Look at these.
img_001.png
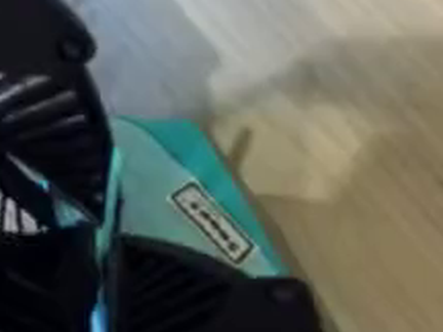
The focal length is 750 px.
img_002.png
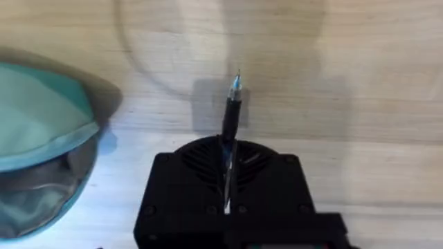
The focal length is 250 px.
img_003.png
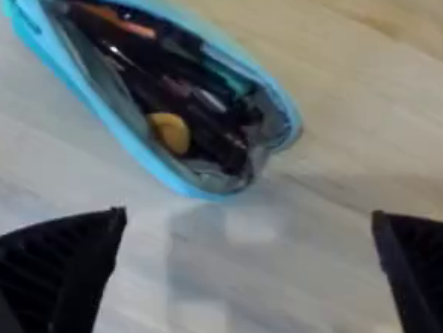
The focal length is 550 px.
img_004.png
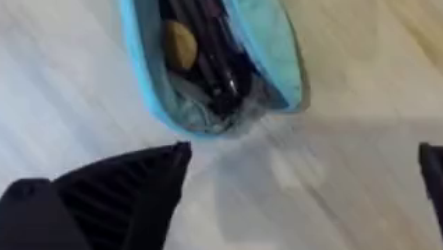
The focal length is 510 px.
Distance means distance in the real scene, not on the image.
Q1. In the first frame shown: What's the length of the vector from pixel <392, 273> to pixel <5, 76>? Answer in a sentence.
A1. A straight line from pixel <392, 273> to pixel <5, 76> would be 0.173 m long.

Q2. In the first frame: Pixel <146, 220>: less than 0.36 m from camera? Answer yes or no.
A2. Yes

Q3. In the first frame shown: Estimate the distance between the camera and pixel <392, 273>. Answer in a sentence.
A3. Pixel <392, 273> has a depth from the camera of 0.292 m.

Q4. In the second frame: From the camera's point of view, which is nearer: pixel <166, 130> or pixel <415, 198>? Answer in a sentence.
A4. Looking at pixel <166, 130> and pixel <415, 198>, the camera sits closer to pixel <166, 130>.

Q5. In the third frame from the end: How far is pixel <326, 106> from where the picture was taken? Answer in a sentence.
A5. From the lens, pixel <326, 106> is about 0.212 m away.

